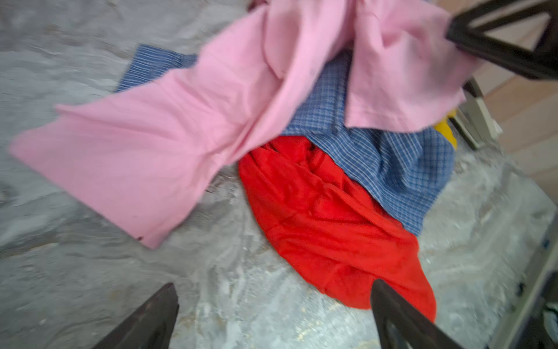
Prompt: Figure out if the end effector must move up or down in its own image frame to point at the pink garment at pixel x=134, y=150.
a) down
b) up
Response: b) up

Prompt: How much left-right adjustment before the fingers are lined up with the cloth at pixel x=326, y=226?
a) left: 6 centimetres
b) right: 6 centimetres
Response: b) right: 6 centimetres

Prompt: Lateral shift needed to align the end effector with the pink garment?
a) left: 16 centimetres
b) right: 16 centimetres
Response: a) left: 16 centimetres

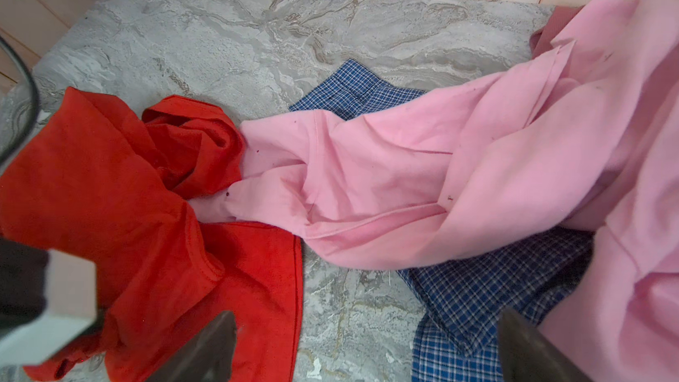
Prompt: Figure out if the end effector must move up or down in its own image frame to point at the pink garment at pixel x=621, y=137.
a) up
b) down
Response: a) up

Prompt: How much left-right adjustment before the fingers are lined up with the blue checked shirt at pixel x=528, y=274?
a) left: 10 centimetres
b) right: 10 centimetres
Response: b) right: 10 centimetres

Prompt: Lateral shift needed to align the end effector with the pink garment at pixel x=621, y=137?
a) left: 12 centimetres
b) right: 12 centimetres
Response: b) right: 12 centimetres

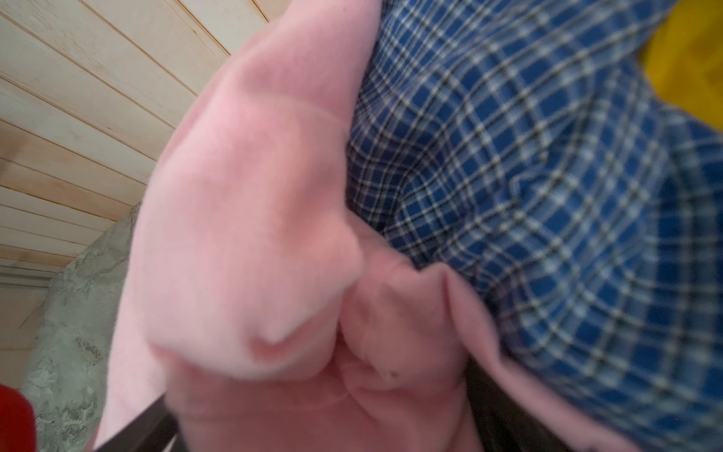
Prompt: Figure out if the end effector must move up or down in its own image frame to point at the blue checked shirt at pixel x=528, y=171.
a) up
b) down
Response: a) up

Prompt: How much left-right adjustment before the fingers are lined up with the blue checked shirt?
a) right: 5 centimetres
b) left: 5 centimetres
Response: a) right: 5 centimetres

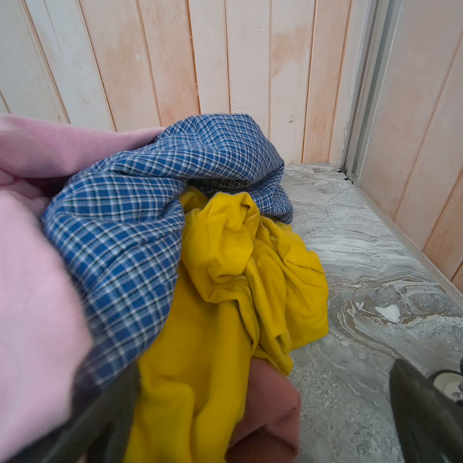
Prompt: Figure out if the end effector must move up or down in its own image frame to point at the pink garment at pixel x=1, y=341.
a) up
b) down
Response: a) up

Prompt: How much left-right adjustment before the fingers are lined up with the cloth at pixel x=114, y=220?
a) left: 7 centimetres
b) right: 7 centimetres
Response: a) left: 7 centimetres

